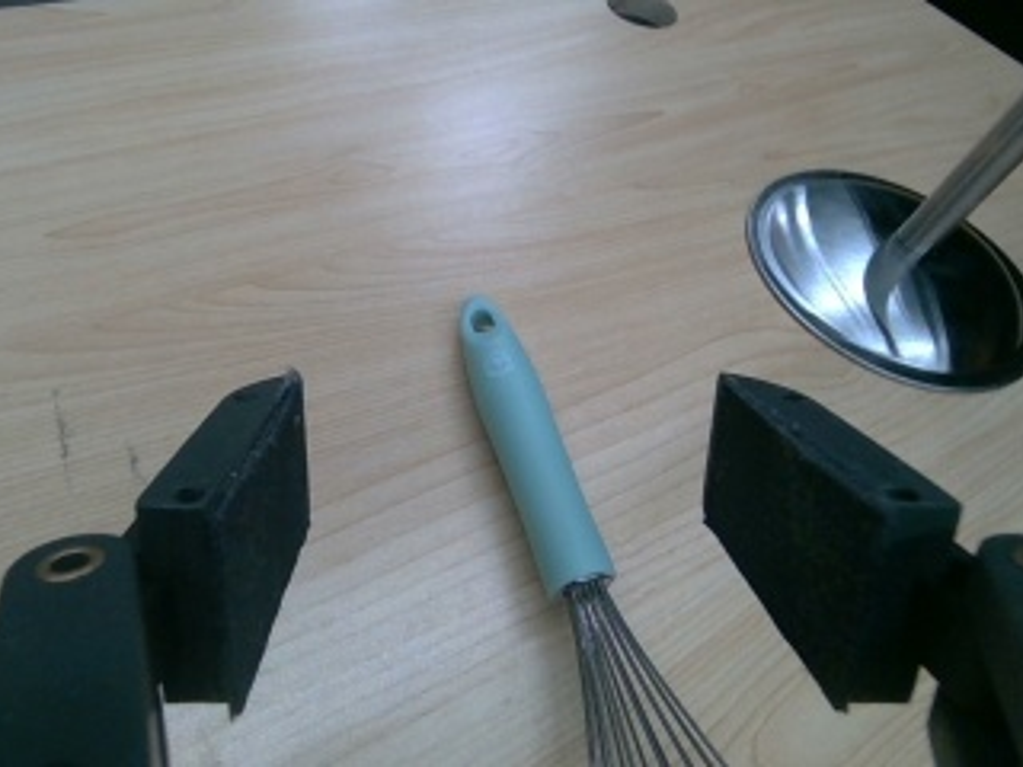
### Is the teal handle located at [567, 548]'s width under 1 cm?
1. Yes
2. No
2. No

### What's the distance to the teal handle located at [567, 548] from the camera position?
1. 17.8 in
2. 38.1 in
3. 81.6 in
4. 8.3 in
4. 8.3 in

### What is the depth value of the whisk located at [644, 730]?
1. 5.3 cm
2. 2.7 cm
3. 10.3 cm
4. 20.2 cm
4. 20.2 cm

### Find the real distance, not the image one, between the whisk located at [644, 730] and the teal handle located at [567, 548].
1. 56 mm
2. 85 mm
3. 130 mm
1. 56 mm

